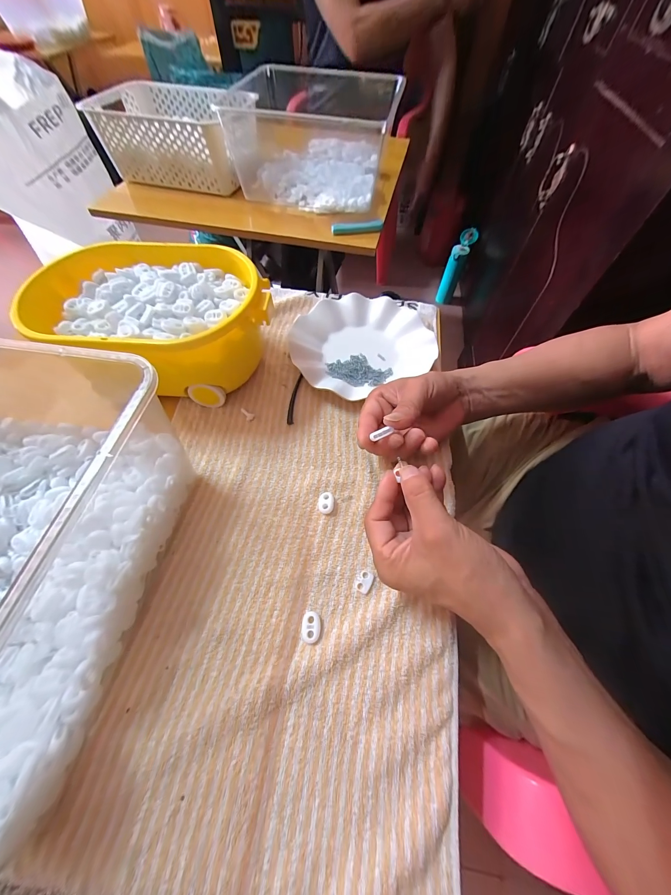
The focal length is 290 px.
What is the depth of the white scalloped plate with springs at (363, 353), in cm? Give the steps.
Endpoints: (288, 346), (438, 346)
Real span ~ 20.1 cm
Apparent span = 438 - 288 = 150 px
Depth = focal length * real span / apparent span = 290 * 20.1 / 150 = 38.9 cm
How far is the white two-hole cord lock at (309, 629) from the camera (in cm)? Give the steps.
Endpoints: (311, 610), (310, 644)
Real span ~ 2.8 cm
Apparent span = sqrt((311 - 310)**2 + (644 - 610)**2) = 34 px
Depth = focal length * real span / apparent span = 290 * 2.8 / 34 = 23.9 cm
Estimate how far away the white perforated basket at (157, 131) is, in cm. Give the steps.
Endpoints: (79, 105), (238, 188)
Real span ~ 38.8 cm
Apparent span = sqrt((238 - 79)**2 + (188 - 105)**2) = 179 px
Depth = focal length * real span / apparent span = 290 * 38.8 / 179 = 62.9 cm
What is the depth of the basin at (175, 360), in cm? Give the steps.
Endpoints: (15, 294), (262, 353)
Real span ~ 29.9 cm
Apparent span = sqrt((262 - 15)**2 + (353 - 294)**2) = 254 px
Depth = focal length * real span / apparent span = 290 * 29.9 / 254 = 34.1 cm
